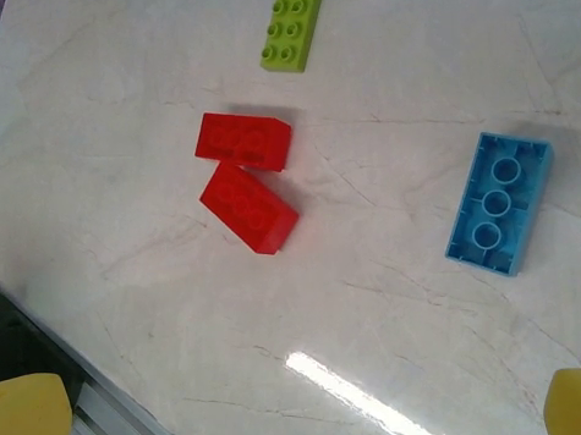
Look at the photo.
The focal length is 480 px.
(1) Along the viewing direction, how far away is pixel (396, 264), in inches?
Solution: It's about 10.7 in away.
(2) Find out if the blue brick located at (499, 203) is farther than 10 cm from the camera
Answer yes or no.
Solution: Yes
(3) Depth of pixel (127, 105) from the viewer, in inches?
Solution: It's about 16.7 in away.
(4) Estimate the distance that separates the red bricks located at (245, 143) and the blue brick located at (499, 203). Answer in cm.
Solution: Best guess: 16.3 cm.
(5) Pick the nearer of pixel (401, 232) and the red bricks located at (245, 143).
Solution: Closer: pixel (401, 232)
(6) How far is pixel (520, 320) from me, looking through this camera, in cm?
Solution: That's 23.3 cm.
